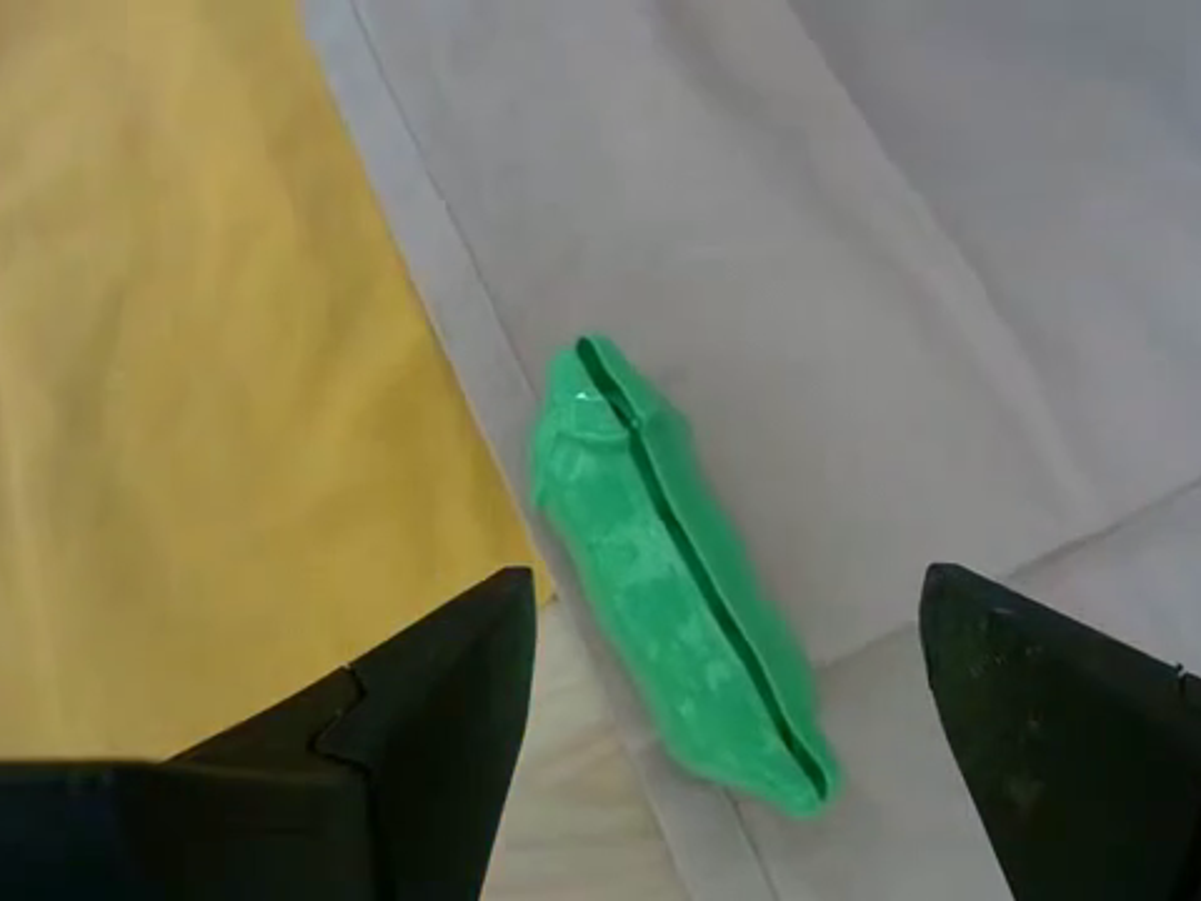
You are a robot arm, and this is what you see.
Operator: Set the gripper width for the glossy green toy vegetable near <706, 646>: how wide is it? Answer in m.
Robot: 0.030 m
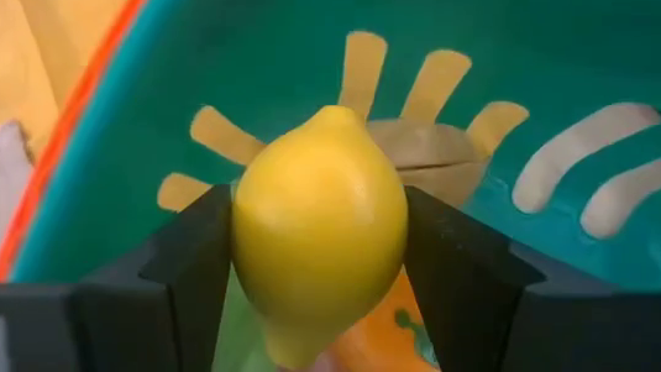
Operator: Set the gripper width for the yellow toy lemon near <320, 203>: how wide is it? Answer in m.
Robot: 0.043 m
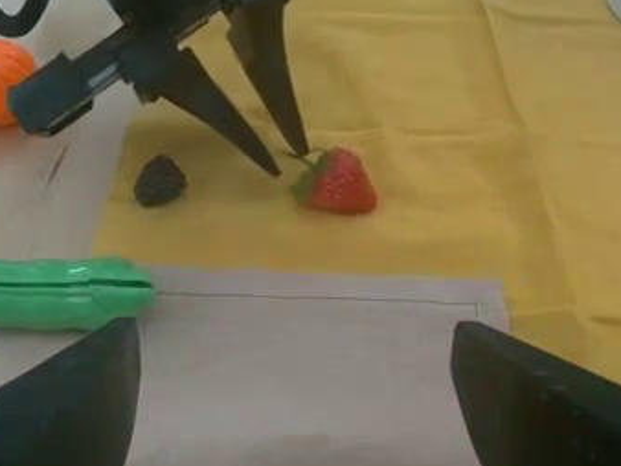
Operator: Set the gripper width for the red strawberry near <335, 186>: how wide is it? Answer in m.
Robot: 0.034 m
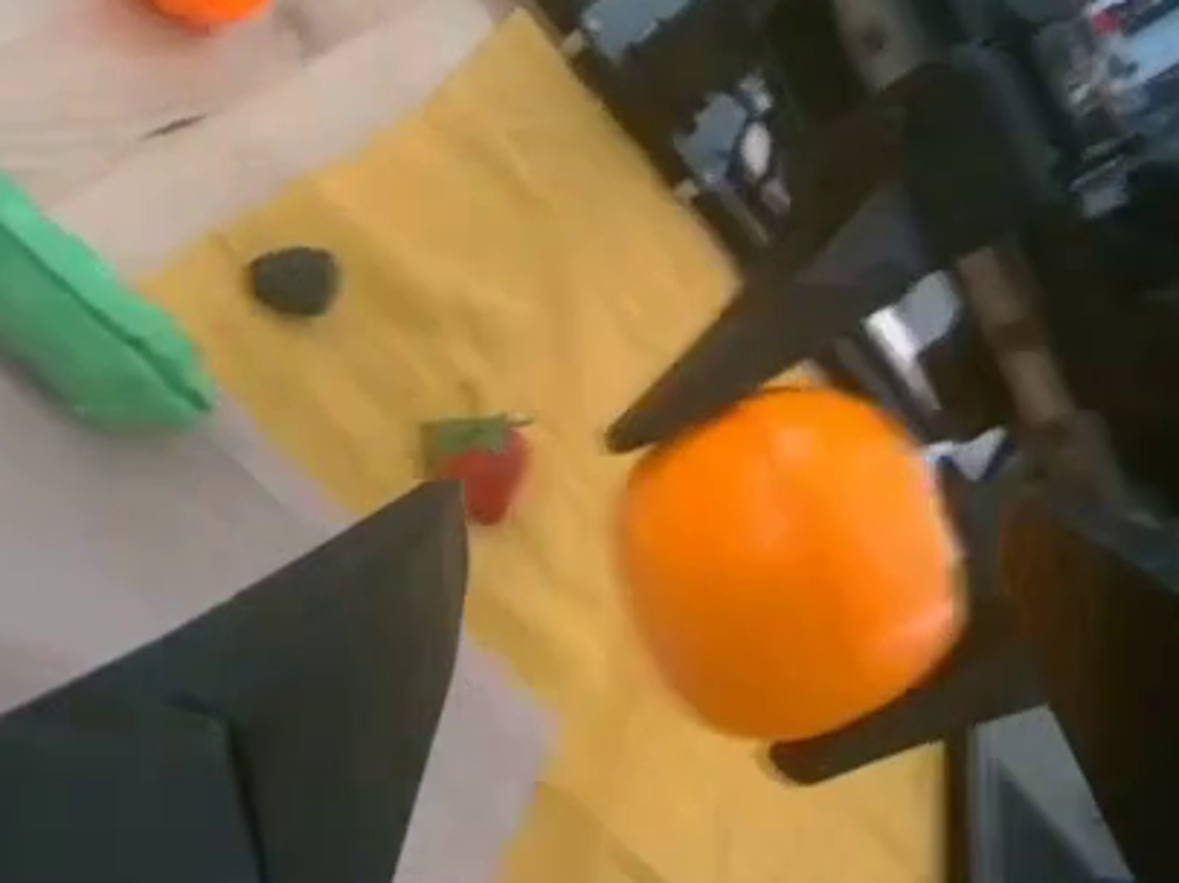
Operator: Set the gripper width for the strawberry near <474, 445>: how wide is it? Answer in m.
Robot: 0.033 m
